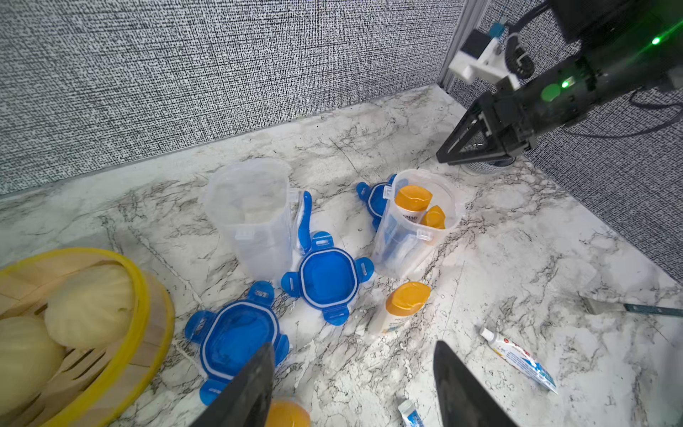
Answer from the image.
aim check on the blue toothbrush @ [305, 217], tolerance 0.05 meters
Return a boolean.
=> False
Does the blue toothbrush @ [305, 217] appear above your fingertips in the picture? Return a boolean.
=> True
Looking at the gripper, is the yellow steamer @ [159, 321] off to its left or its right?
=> Left
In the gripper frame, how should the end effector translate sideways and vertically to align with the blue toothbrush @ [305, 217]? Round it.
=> 0.07 meters left, 0.08 meters down
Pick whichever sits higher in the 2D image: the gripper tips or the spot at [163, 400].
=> The gripper tips
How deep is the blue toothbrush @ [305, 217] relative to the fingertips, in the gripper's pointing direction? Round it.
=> About 0.26 meters
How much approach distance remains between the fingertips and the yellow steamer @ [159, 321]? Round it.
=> About 0.12 meters
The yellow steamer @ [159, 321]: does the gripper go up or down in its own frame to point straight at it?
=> Down
